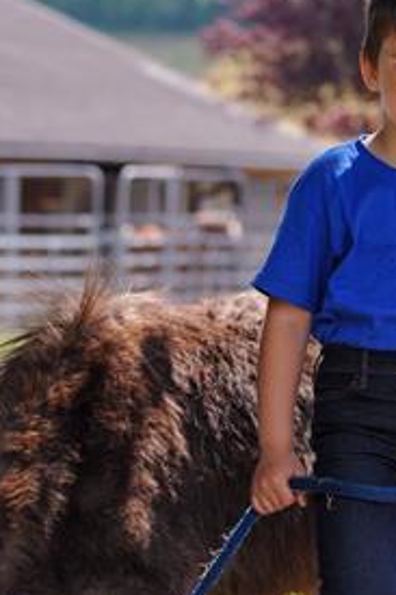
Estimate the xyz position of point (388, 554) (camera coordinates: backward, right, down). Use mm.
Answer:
(-3958, 426, 575)

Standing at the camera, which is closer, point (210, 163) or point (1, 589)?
point (1, 589)

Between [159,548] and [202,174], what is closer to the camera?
[159,548]

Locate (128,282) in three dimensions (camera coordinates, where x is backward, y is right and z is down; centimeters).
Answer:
(-512, -20, -4)

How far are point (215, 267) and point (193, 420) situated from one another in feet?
71.3

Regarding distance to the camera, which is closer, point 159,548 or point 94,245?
point 159,548

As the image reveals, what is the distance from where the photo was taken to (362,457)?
3957 mm

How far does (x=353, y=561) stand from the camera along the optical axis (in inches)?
155

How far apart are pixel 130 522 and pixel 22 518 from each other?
273 mm

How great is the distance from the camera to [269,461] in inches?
155

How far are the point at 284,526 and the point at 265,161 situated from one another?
81.3 feet

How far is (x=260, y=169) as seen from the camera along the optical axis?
30767mm

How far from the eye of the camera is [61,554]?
4273 millimetres

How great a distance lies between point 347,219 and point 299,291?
19 cm

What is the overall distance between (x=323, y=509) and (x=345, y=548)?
0.12 metres

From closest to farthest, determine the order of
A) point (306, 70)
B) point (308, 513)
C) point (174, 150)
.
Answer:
1. point (308, 513)
2. point (306, 70)
3. point (174, 150)

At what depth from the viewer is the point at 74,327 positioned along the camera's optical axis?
457cm

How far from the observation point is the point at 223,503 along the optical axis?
15.0 feet

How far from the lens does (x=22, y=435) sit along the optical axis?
4317mm

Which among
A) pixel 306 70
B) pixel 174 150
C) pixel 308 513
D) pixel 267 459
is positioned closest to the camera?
pixel 267 459

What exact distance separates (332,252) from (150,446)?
745 mm

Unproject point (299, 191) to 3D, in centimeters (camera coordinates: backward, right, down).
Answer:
(-399, 23, -24)

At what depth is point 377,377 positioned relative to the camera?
3.95 meters
